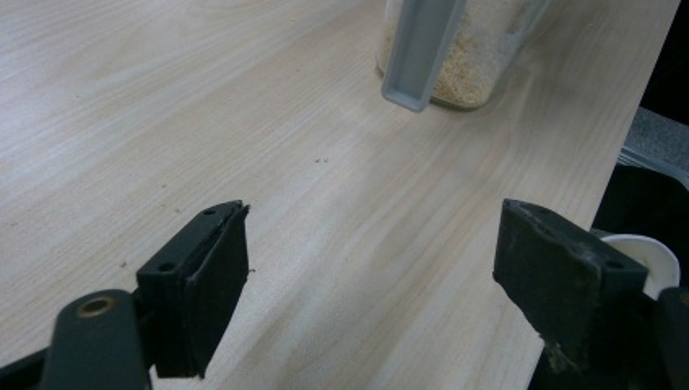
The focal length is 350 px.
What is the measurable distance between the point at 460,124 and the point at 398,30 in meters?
0.072

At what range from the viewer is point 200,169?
0.158 meters

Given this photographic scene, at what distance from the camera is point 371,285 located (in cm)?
13.6

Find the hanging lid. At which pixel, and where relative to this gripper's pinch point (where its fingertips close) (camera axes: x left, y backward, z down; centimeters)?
(418, 49), offset (-2.0, -2.7, -6.6)

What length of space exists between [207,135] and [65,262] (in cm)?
7.6

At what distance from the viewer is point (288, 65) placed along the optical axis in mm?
204

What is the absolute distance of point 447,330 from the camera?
128mm

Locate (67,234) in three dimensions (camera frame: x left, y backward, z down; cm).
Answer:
(10.7, -13.5, 1.5)

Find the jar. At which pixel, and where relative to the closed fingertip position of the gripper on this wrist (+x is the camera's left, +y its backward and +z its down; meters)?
[480, 56], offset (-0.055, -0.054, -0.074)

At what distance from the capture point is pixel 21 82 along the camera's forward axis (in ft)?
0.580

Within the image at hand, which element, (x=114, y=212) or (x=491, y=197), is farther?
(x=491, y=197)

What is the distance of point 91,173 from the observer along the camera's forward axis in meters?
0.151

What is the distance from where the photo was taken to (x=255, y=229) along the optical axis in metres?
0.144

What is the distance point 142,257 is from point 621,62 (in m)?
0.311

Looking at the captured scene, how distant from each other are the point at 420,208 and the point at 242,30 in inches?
6.28

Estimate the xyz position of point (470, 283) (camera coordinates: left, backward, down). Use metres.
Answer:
(-0.050, -0.140, 0.035)

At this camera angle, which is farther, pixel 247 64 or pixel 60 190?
pixel 247 64

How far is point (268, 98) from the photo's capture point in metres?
0.188

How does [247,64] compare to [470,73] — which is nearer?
[470,73]
